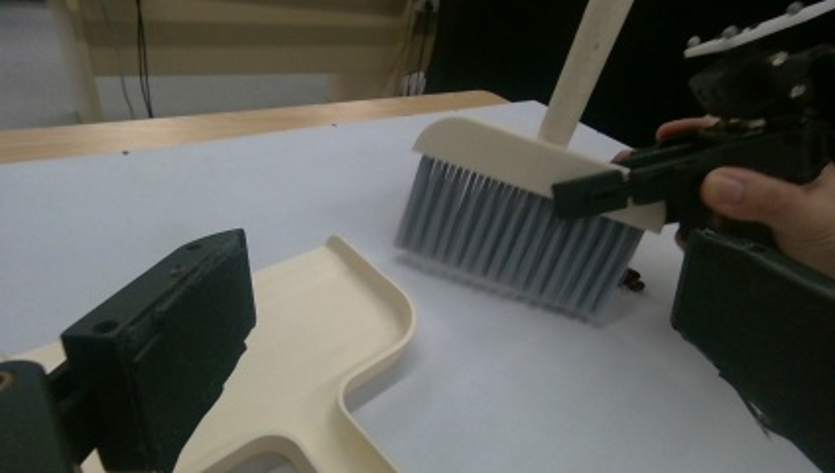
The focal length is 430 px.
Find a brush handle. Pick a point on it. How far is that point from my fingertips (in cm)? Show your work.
Where the fingertips would meet: pixel (455, 244), depth ≈ 11.2 cm
Brush handle: pixel (583, 75), depth ≈ 24.4 cm
Forward = object depth − fingertip depth = 24.4 − 11.2 = 13.2 cm
Right of the fingertips ≈ 8.5 cm
Down from the fingertips ≈ -9.4 cm
Distance = √(forward² + right² + down²) = √(13.2² + 8.5² + (-9.4)²) = 18.3 cm
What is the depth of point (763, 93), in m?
0.218
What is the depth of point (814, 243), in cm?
22.2
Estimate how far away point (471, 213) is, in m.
0.275
